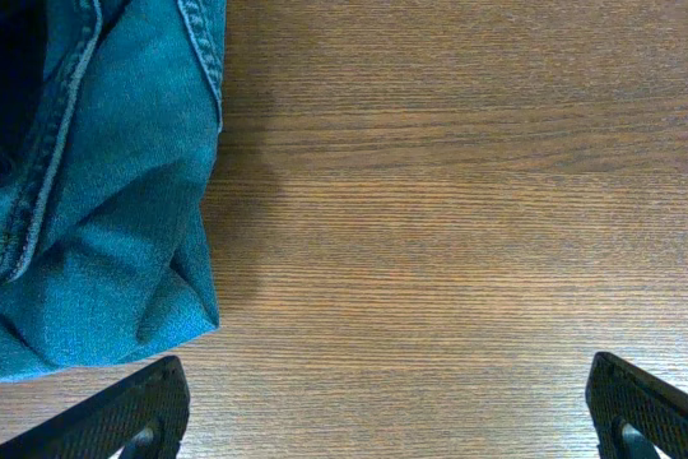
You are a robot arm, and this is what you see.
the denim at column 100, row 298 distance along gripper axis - 6 centimetres
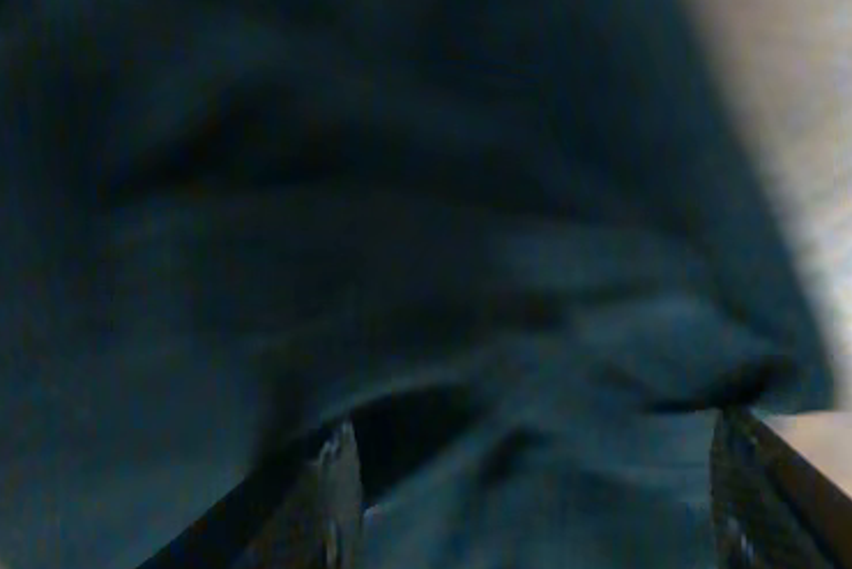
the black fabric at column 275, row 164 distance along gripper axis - 8 centimetres
